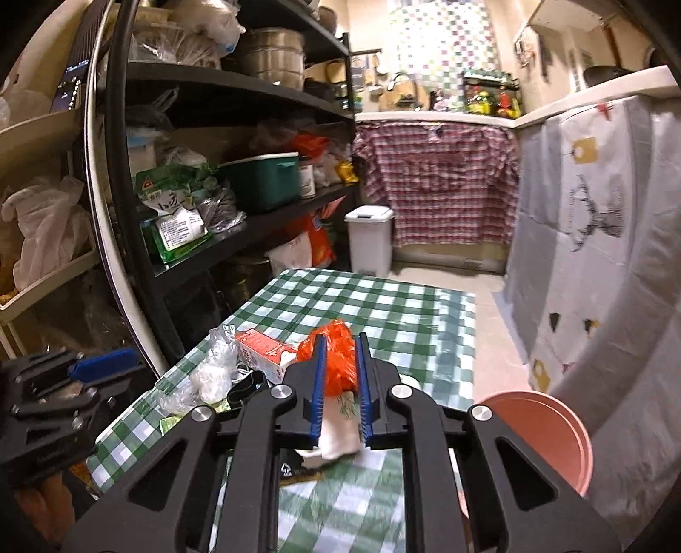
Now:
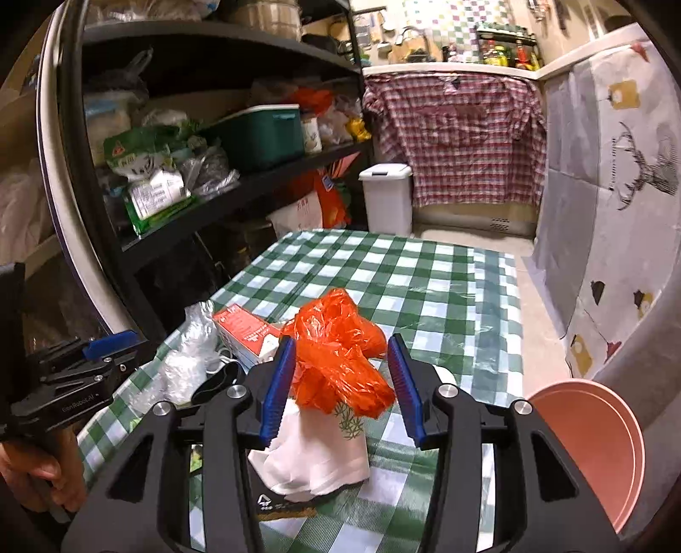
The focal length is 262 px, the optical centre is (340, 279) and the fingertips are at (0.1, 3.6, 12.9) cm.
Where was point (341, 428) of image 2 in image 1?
[341, 412]
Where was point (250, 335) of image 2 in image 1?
[270, 351]
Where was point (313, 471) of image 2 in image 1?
[323, 440]
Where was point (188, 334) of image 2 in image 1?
[215, 350]
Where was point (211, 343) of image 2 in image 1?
[235, 357]
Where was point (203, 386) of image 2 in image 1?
[233, 389]
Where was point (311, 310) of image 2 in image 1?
[320, 334]
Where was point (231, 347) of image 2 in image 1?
[249, 361]
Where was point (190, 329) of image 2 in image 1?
[216, 345]
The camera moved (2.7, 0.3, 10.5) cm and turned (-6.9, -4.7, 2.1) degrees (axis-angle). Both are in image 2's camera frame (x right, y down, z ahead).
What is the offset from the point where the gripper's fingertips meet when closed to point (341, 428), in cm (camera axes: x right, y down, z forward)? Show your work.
Same point in image 1: (341, 412)
Lens distortion: large, but it mostly cancels out here
Corrected for the turn = (341, 412) rotated by (6.9, 4.7, -2.1) degrees = (366, 374)
Shift in y = 374 - 428 = -54 px
Pixels from centre = 374 - 279 = 95 px
Depth = (focal length · move down - pixels from centre · move ahead) / shift = (262 · 0.3 - 95 · 10.5) / (-54) = (78.6 - 997.5) / (-54) = -918.9 / (-54) = 17.0 cm
Right of the camera ≈ 0.1 cm
Down from the camera ≈ 11.0 cm
From the fingertips = (right, down, depth) - fingertips = (0.1, 11.0, 17.0) - (0.1, 3.6, 12.9) = (0.0, 7.4, 4.1) cm
Would the fingertips close on that exact spot? no
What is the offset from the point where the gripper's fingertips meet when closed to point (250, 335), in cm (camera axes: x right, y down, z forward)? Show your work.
Same point in image 1: (270, 351)
Lens distortion: small
Corrected for the turn = (270, 351) rotated by (6.9, 4.7, -2.1) degrees = (296, 319)
Shift in x = 296 - 250 = 46 px
Pixels from centre = 296 - 340 = -44 px
Depth = (focal length · move right - pixels from centre · move ahead) / shift = (262 · 2.7 - (-44) · 10.5) / 46 = (707.4 - (-462)) / 46 = 1169.4 / 46 = 25.4 cm
Right of the camera ≈ -9.2 cm
Down from the camera ≈ 5.8 cm
From the fingertips = (right, down, depth) - fingertips = (-9.2, 5.8, 25.4) - (0.1, 3.6, 12.9) = (-9.3, 2.2, 12.5) cm
Would the fingertips close on that exact spot? no
